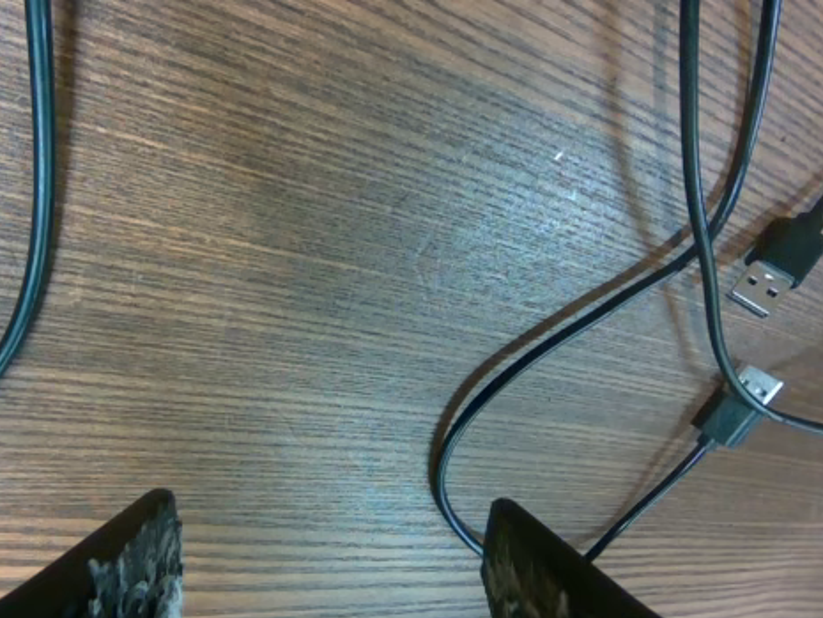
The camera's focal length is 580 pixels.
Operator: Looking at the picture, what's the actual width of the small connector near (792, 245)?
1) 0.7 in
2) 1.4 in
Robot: 1
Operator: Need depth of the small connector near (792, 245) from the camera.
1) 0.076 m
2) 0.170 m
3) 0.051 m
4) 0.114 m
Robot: 2
